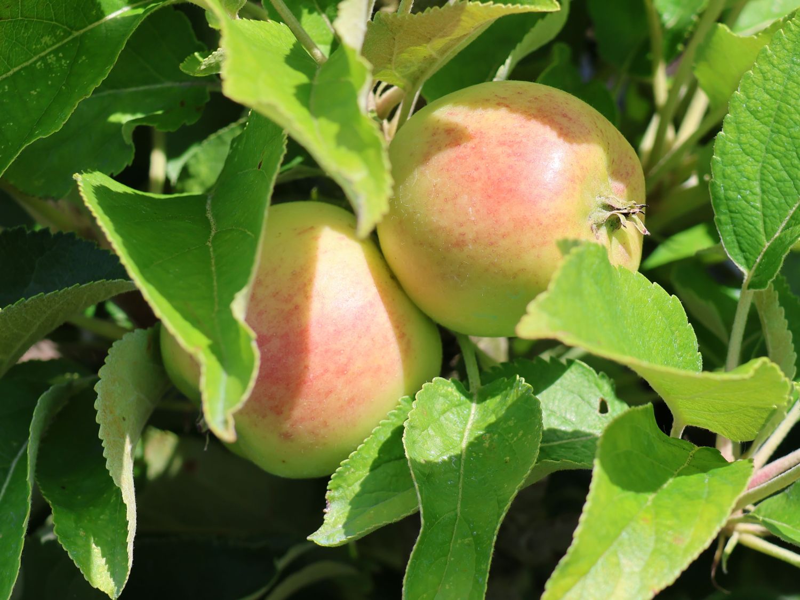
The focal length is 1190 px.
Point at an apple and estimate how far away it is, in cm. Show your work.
Pixel: (321, 343)
Opposite edges: (295, 475), (345, 211)
Apparent size = √((345 − 295)² + (475 − 211)²) = 269 px
True size ≈ 6.4 cm
Distance = focal length × true size / apparent size = 1190 × 6.4 / 269 = 28.3 cm
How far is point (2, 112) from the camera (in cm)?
28.4
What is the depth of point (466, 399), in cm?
29.2
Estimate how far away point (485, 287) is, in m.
0.272
